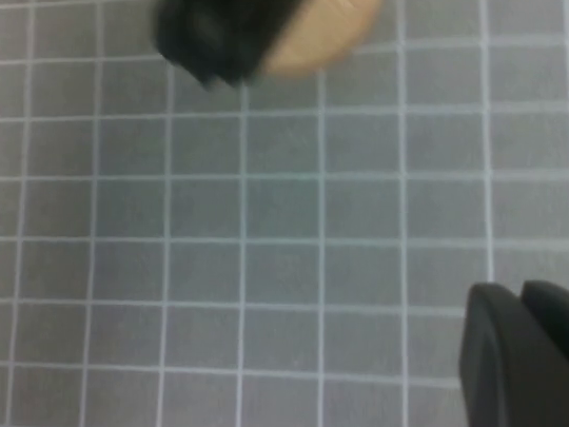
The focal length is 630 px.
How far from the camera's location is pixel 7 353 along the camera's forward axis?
400 mm

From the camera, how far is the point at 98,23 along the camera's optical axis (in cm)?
42.5

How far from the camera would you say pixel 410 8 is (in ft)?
1.312

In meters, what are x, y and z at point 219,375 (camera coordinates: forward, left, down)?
(0.383, 0.039, 0.098)

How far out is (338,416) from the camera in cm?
37.2

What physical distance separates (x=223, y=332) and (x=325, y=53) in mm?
180

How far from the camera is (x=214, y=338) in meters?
0.386

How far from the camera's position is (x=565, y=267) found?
36.9 centimetres

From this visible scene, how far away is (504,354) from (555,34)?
35.9 cm

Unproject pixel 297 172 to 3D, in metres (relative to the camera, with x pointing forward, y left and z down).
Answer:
(0.395, -0.008, -0.026)

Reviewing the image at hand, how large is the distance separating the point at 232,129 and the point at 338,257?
106 millimetres

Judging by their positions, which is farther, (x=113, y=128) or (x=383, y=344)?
(x=113, y=128)

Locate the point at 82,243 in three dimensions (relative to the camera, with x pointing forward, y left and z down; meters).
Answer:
(0.404, 0.129, 0.019)

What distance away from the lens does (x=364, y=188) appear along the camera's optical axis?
0.388m

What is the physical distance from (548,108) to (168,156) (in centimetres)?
23.2

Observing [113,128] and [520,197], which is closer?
[520,197]

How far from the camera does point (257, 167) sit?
39.8 centimetres

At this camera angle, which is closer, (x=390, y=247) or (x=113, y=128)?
(x=390, y=247)

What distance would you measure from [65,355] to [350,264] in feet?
0.608

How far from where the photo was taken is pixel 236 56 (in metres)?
0.240

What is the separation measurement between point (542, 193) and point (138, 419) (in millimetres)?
273
